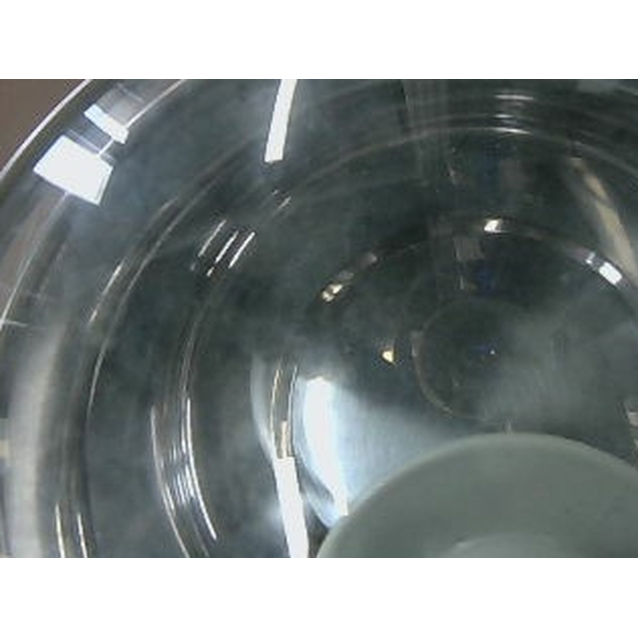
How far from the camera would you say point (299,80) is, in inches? It's about 8.6 inches away.
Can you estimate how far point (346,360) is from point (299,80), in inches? Roughly 4.0 inches.
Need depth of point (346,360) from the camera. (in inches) Estimated at 11.5 inches.
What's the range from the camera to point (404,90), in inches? Somewhere near 9.0 inches.
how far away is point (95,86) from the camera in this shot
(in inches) Its depth is about 7.7 inches.
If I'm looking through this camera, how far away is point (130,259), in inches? Its depth is about 9.2 inches.
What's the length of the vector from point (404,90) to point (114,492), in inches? Straight line: 4.9 inches.
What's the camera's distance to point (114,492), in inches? Roughly 9.7 inches.
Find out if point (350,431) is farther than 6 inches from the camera yes
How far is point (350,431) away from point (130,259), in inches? About 3.7 inches apart.
